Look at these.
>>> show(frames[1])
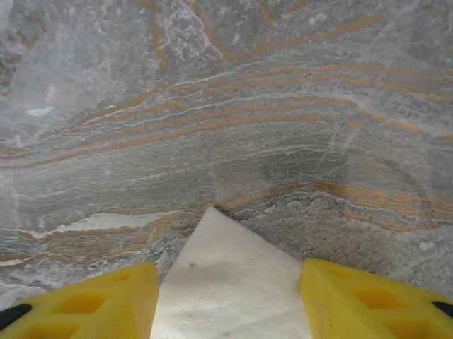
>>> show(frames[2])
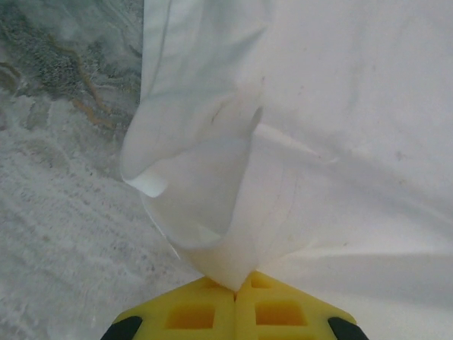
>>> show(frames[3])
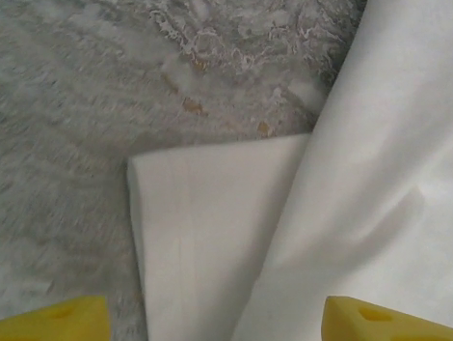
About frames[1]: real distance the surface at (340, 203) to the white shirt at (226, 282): 4.9 centimetres
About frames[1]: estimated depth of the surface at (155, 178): 10.7 centimetres
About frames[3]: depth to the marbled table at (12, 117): 13.6 centimetres
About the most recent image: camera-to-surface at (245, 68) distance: 17.3 centimetres
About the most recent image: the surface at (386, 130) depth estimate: 17.5 centimetres
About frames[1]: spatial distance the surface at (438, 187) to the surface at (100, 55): 13.2 centimetres
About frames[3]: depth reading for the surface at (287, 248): 16.4 centimetres
